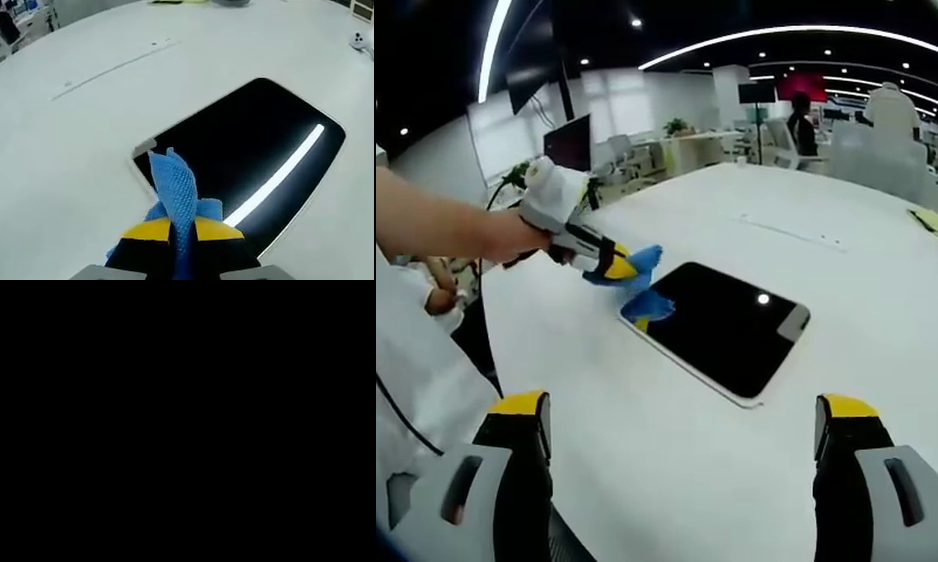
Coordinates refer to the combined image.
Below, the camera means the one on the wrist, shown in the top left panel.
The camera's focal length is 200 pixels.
- how far away is pixel (235, 59) from the camera in this shot
- 33.7 cm
- If you measured straight from the blue cloth at (175, 187) to the bench at (31, 172) with a ruler, what would you get?
- 21.2 cm
- Is pixel (186, 271) or the blue cloth at (175, 187) the nearer one?
- pixel (186, 271)
- Is pixel (246, 46) or pixel (134, 145) the nearer one?
- pixel (134, 145)
